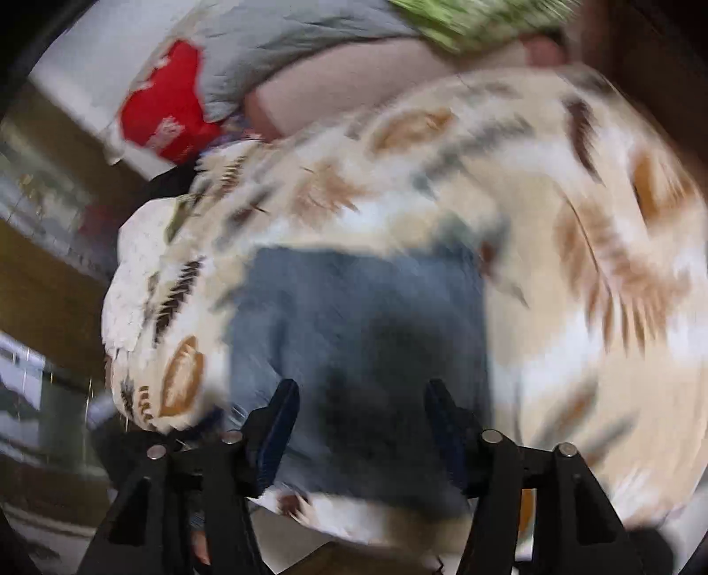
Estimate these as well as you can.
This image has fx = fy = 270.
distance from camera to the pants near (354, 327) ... 21.2 cm.
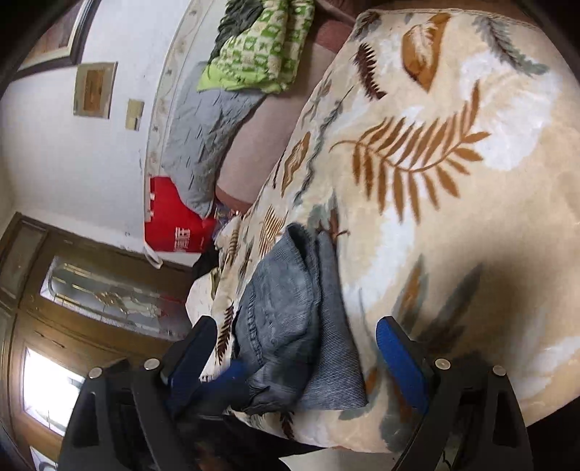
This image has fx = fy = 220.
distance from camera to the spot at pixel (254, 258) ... 54.0 cm.
